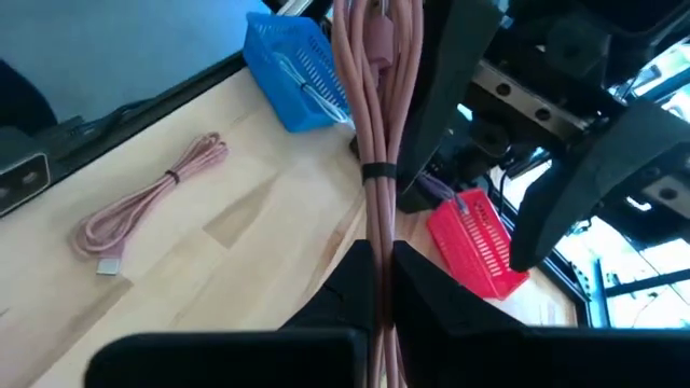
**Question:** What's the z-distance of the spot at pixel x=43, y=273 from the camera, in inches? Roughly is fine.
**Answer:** 9 in.

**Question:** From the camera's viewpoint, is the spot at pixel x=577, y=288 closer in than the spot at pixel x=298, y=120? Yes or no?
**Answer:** No.

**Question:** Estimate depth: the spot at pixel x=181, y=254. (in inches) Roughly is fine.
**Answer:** 12 in.

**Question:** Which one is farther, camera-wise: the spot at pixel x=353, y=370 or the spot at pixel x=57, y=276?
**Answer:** The spot at pixel x=57, y=276.

